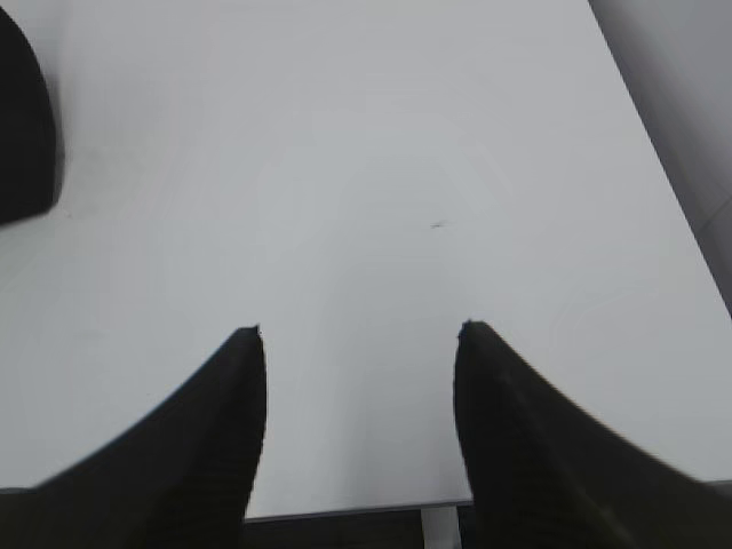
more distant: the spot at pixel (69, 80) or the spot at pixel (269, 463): spot at pixel (69, 80)
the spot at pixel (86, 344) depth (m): 0.347
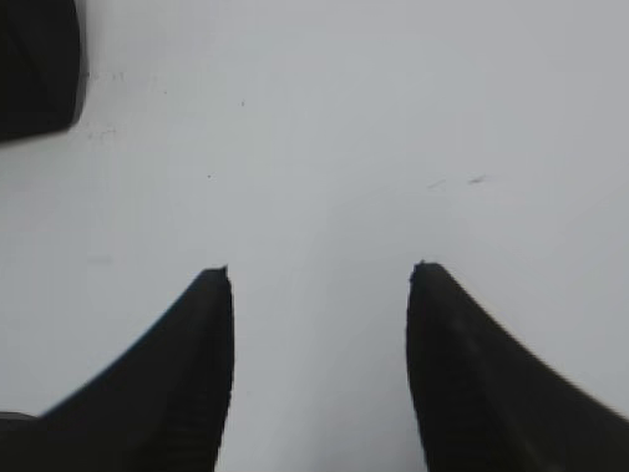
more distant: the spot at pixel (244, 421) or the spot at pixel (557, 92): spot at pixel (557, 92)
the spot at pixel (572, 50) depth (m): 0.432
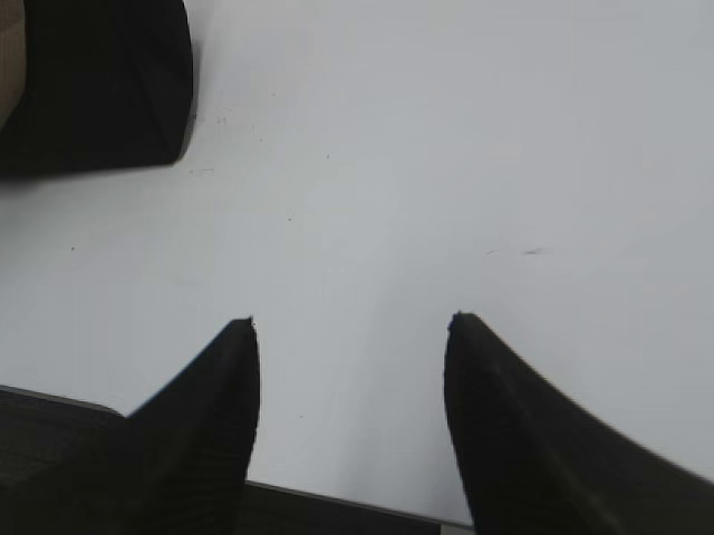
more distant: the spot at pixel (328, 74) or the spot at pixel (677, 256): spot at pixel (328, 74)
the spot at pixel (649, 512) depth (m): 0.057
